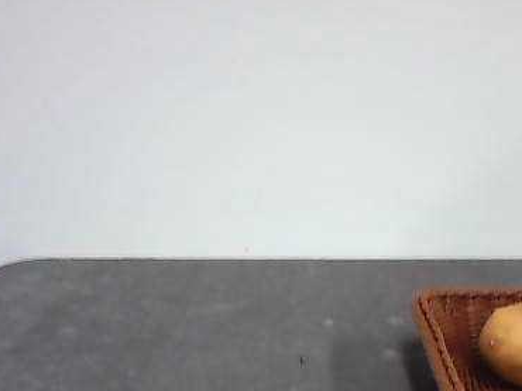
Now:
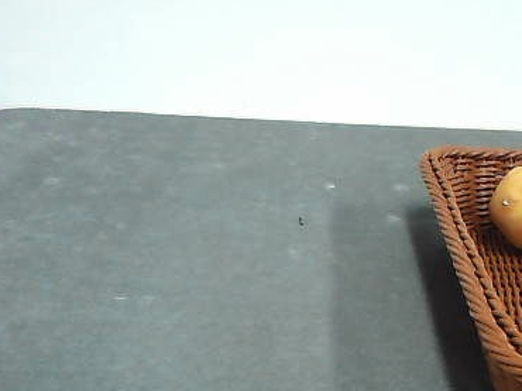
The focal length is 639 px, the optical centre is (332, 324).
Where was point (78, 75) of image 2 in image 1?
[93, 227]
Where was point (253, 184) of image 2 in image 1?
[256, 324]
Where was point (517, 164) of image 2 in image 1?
[501, 302]
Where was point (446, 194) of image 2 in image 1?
[436, 336]
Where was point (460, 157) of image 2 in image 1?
[448, 297]
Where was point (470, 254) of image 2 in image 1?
out of view
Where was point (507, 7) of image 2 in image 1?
[483, 153]
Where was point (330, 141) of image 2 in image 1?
[328, 278]
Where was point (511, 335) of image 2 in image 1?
out of view
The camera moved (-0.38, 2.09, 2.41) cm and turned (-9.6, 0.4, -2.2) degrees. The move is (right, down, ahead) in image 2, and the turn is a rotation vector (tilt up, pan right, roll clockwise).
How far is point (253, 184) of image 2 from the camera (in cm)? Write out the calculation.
In image 1: (256, 324)
Lens distortion: small
Corrected for the turn = (256, 324) rotated by (9.6, -0.4, 2.2) degrees = (252, 213)
Disparity in y = 213 − 184 = 29 px
Pixels from centre = 213 − 324 = -111 px
Depth = (focal length × move down − pixels from centre × move ahead) ÷ disparity = (639 × 2.09 − (-111) × 2.41) ÷ 29 = (1335.51 − (-267.51)) ÷ 29 = 1603.02 ÷ 29 = 55.3 cm
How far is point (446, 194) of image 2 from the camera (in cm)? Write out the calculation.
In image 1: (436, 336)
Lens distortion: small
Corrected for the turn = (436, 336) rotated by (9.6, -0.4, 2.2) degrees = (434, 232)
Disparity in y = 232 − 194 = 38 px
Pixels from centre = 232 − 324 = -92 px
Depth = (focal length × move down − pixels from centre × move ahead) ÷ disparity = (639 × 2.09 − (-92) × 2.41) ÷ 38 = (1335.51 − (-221.72)) ÷ 38 = 1557.23 ÷ 38 = 41.0 cm
